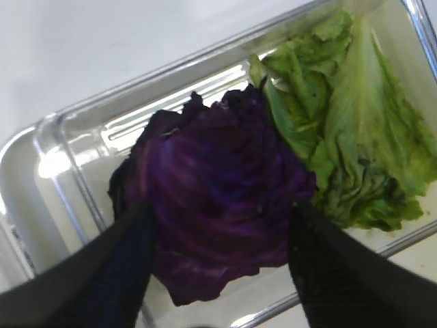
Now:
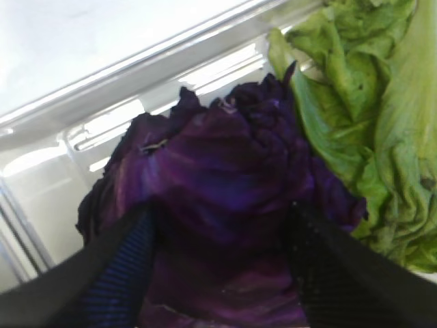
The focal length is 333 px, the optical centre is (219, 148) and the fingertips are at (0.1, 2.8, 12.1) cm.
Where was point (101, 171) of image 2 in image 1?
[128, 153]
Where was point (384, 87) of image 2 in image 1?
[330, 95]
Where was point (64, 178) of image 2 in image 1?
[99, 157]
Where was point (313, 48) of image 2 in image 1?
[281, 68]
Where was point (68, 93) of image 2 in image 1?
[110, 94]
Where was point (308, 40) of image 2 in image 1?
[277, 63]
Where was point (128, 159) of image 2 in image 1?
[149, 143]
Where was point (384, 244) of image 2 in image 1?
[333, 205]
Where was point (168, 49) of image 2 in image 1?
[181, 64]
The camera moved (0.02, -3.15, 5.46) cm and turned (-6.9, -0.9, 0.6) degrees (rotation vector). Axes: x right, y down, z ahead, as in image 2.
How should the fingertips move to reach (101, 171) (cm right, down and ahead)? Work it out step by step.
Same point in image 1: (128, 153)
Lens distortion: small
Corrected for the turn = (128, 153) rotated by (6.9, 0.9, -0.6) degrees = (133, 114)
Parallax in y = 114 - 171 = -57 px
Pixels from centre = 114 - 148 = -34 px
Depth = (focal length × move down - pixels from centre × move ahead) / parallax = (333 × (-3.15) - (-34) × 5.46) / (-57) = (-1048.95 - (-185.64)) / (-57) = -863.31 / (-57) = 15.1 cm
Right of the camera = (x - centre x) × depth / focal length = (101 - 219) × 15.1 / 333 = -5.4 cm
Down from the camera = (y - centre y) × depth / focal length = (171 - 148) × 15.1 / 333 = 1.0 cm
Offset = (right, down, depth) - fingertips = (-5.4, 1.0, 15.1) - (0.1, 2.8, 12.1) = (-5.5, -1.8, 3.0) cm
Between the fingers? no
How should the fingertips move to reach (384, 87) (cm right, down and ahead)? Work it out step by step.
Same point in image 1: (330, 95)
Lens distortion: small
Corrected for the turn = (330, 95) rotated by (6.9, 0.9, -0.6) degrees = (338, 51)
Parallax in x = 338 - 384 = -46 px
Pixels from centre = 338 - 219 = 119 px
Depth = (focal length × move right - pixels from centre × move ahead) / parallax = (333 × 0.02 - 119 × 5.46) / (-46) = (6.66 - 649.74) / (-46) = -643.08 / (-46) = 14.0 cm
Right of the camera = (x - centre x) × depth / focal length = (384 - 219) × 14.0 / 333 = 6.9 cm
Down from the camera = (y - centre y) × depth / focal length = (87 - 148) × 14.0 / 333 = -2.6 cm
Offset = (right, down, depth) - fingertips = (6.9, -2.6, 14.0) - (0.1, 2.8, 12.1) = (6.8, -5.4, 1.9) cm
Between the fingers? no
